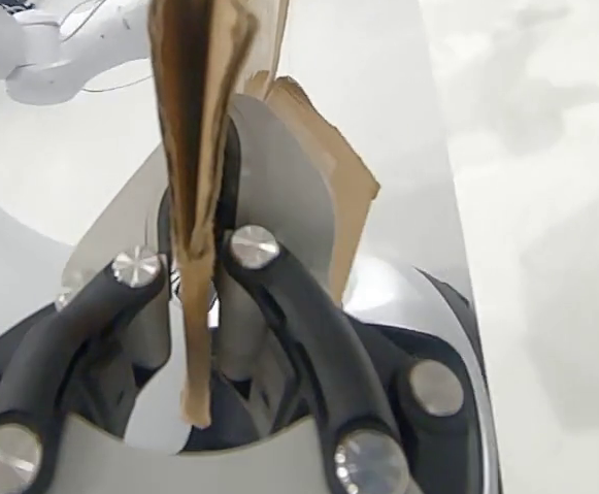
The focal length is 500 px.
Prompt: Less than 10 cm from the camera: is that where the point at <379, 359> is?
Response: Yes

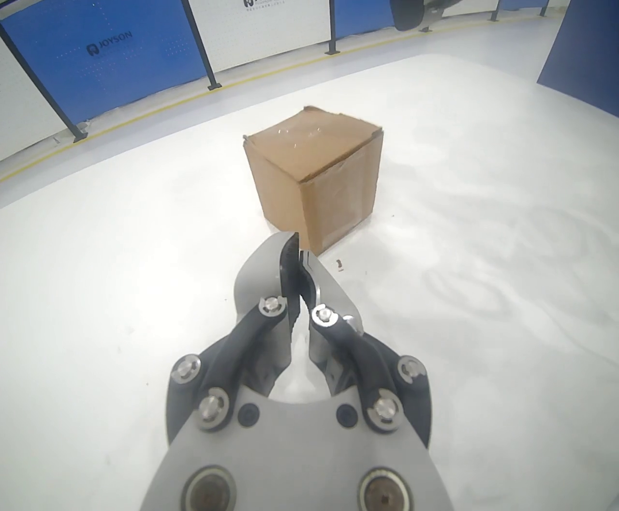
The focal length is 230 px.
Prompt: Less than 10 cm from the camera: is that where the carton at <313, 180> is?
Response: No

